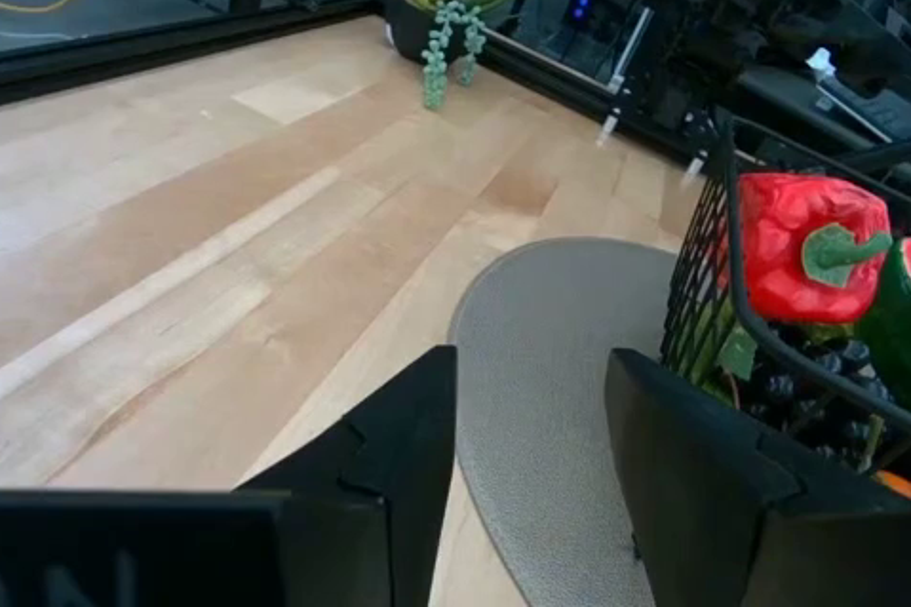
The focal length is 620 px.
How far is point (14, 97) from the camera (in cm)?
34.9
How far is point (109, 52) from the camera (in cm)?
40.2
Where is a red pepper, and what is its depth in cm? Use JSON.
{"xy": [818, 238], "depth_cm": 27.0}
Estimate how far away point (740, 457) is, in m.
0.065
